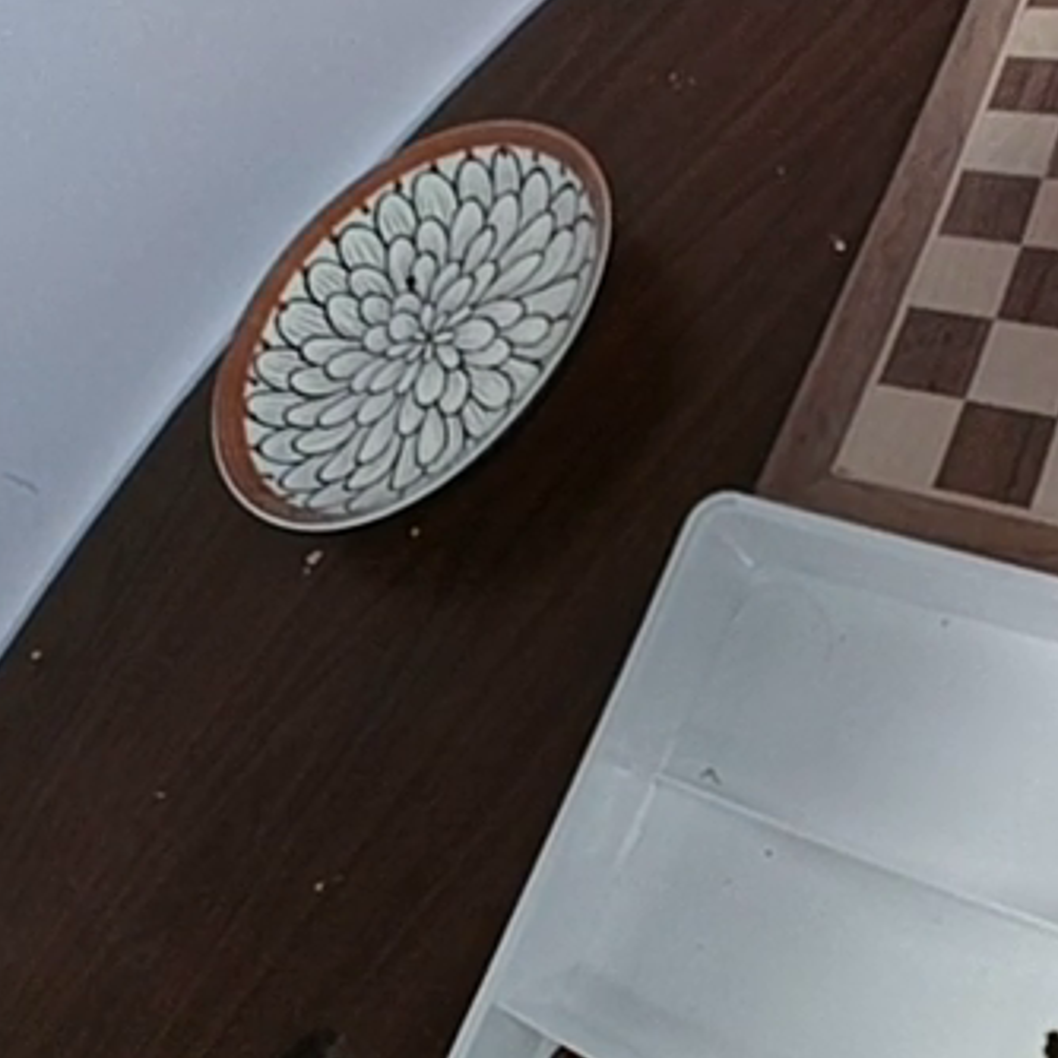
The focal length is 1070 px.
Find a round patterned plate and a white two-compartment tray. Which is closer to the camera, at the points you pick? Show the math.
Round patterned plate: at (422, 308), depth ≈ 46.1 cm
White two-compartment tray: at (917, 812), depth ≈ 28.8 cm
Compare the depths: 28.8 < 46.1
Answer: white two-compartment tray
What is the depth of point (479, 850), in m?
0.346
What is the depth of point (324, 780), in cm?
38.6
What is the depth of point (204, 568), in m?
0.471
